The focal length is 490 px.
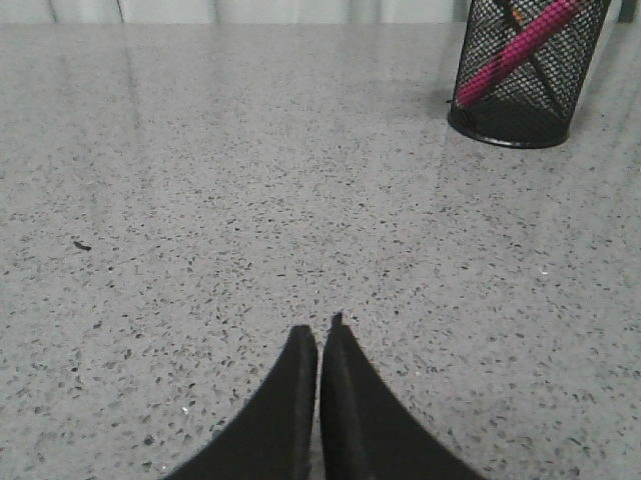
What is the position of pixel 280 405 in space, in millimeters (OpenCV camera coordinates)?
(-6, 29, 79)

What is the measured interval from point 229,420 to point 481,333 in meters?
0.096

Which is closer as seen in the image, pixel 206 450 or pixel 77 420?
pixel 206 450

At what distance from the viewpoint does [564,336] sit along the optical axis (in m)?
0.186

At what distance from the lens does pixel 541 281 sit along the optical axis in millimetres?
212

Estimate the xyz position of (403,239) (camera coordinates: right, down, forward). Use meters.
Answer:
(0.039, 0.009, 0.234)

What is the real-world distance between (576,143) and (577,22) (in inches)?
3.27

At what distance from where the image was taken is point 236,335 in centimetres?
18.2

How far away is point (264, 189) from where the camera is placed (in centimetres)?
26.9

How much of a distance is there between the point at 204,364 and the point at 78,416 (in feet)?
0.132

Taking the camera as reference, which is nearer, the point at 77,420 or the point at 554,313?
the point at 77,420

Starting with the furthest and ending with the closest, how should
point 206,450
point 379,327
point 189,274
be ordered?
1. point 189,274
2. point 379,327
3. point 206,450

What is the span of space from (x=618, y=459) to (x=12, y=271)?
23.1 centimetres

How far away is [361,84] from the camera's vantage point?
418 millimetres

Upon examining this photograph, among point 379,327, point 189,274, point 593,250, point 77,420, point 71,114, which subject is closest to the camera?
point 77,420

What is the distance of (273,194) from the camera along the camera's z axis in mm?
265

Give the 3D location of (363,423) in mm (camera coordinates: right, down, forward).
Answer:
(6, 30, 74)

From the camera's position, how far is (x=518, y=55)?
292 mm

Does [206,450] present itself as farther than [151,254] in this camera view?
No

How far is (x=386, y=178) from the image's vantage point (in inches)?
11.13

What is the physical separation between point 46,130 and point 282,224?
190 mm

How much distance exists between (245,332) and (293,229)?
0.068 metres

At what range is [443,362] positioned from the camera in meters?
0.174
